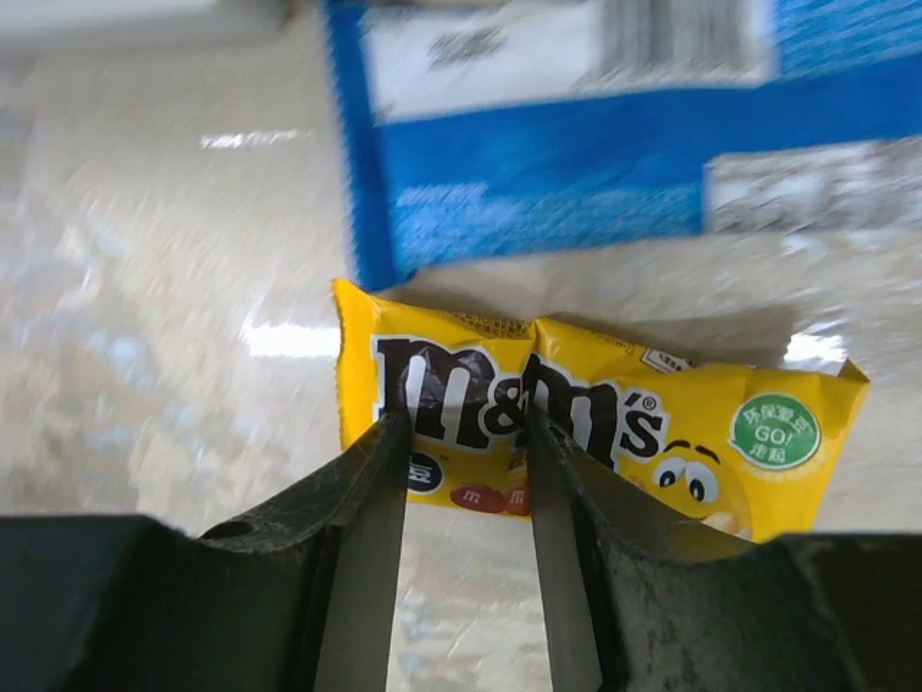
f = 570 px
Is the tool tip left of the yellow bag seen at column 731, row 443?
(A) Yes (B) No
A
